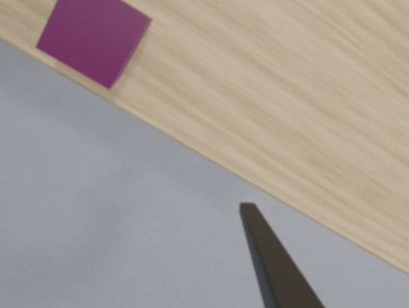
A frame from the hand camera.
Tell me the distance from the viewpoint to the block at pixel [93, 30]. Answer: 11.1 cm
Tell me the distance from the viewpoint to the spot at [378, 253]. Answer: 20.3 cm
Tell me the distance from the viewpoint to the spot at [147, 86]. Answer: 15.0 cm
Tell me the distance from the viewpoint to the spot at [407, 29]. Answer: 15.3 cm
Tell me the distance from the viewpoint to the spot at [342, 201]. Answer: 18.6 cm
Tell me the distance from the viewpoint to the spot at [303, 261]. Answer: 111.9 cm
